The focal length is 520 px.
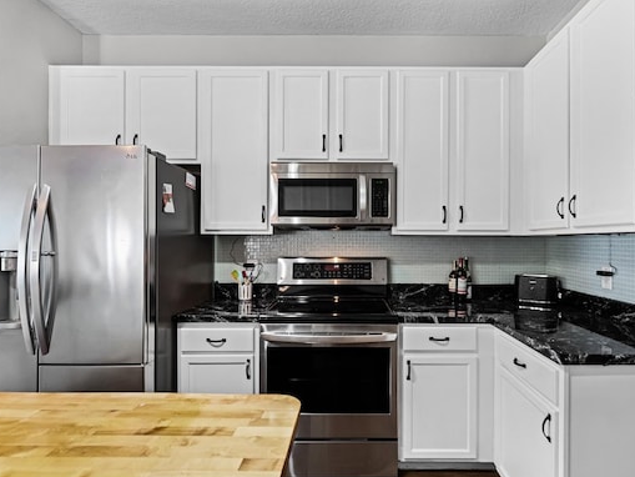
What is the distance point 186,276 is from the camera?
290cm

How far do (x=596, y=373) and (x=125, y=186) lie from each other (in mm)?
2066

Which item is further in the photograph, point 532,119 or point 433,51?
point 433,51

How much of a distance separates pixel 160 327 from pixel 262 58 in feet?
6.25

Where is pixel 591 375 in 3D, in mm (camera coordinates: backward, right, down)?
(-1768, 957, 476)

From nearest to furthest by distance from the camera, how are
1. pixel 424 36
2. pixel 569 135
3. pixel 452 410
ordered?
pixel 569 135
pixel 452 410
pixel 424 36

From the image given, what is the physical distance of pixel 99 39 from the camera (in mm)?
3513

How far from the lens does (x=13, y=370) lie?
241cm

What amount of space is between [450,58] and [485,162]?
0.84m

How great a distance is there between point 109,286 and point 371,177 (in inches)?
59.9

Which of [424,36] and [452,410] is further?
[424,36]

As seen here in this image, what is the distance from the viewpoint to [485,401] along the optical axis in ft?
8.89

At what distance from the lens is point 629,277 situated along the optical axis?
2343 millimetres

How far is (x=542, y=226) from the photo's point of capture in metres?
2.68

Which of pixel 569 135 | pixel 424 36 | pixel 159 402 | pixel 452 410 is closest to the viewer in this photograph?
pixel 159 402

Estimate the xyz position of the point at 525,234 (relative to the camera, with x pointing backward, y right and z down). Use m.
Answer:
(-2.95, 1.21, -0.03)

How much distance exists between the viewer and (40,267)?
2.34 meters

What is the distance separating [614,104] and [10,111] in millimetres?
2874

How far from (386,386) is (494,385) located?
0.57m

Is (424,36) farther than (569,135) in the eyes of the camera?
Yes

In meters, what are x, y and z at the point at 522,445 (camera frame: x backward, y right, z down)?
(-2.24, 0.90, 0.91)

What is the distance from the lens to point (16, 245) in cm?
238

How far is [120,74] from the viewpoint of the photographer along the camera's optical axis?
10.2ft
